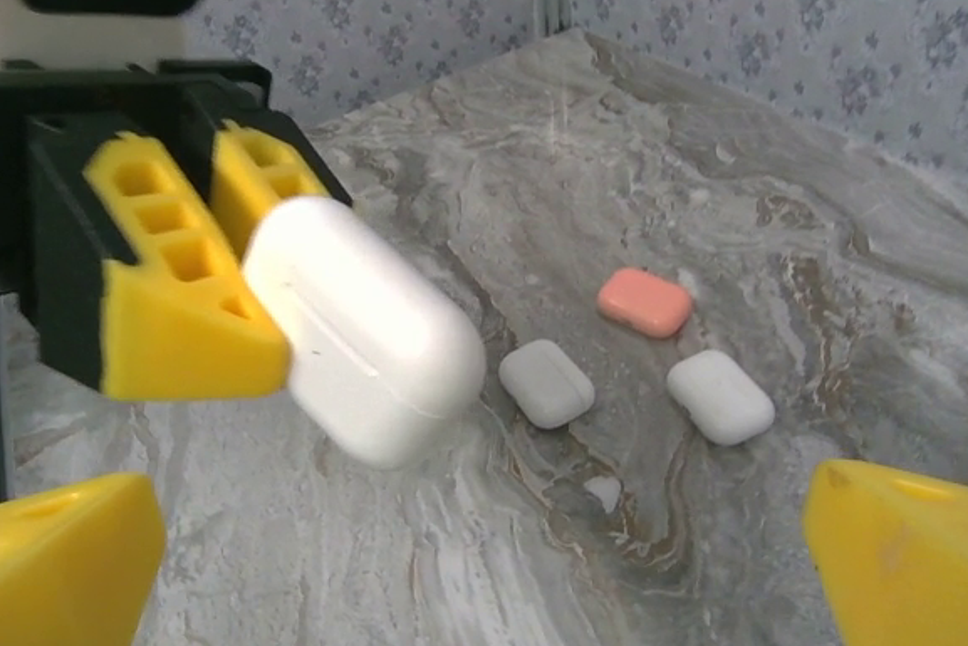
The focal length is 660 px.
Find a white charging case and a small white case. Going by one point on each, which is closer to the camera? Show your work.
White charging case: at (381, 348), depth ≈ 12.7 cm
Small white case: at (720, 398), depth ≈ 37.5 cm
Comparison: 12.7 < 37.5
Closer to the camera: white charging case
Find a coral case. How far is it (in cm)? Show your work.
Position in the image: (641, 302)
Edge pixels: (605, 283), (685, 321)
Size in the image = √((685 - 605)² + (321 - 283)²) = 89 px
True size ≈ 5.9 cm
Distance = focal length · true size / size in the image = 660 · 5.9 / 89 = 43.8 cm
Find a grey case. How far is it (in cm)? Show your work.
Position in the image: (544, 381)
Edge pixels: (519, 349), (574, 418)
Size in the image = √((574 - 519)² + (418 - 349)²) = 88 px
True size ≈ 5.7 cm
Distance = focal length · true size / size in the image = 660 · 5.7 / 88 = 42.8 cm
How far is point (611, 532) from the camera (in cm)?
34.3
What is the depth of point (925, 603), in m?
0.071
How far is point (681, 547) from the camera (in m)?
0.333
